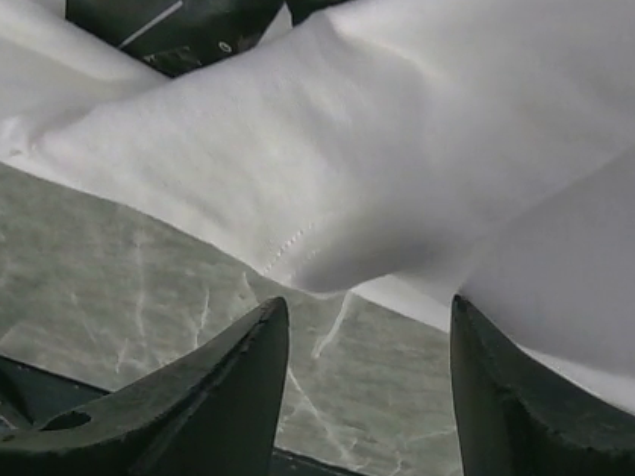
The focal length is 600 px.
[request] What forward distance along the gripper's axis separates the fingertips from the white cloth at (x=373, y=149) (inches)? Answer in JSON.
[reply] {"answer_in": 0.7}
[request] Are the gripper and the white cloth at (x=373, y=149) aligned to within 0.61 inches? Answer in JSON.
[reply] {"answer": false}
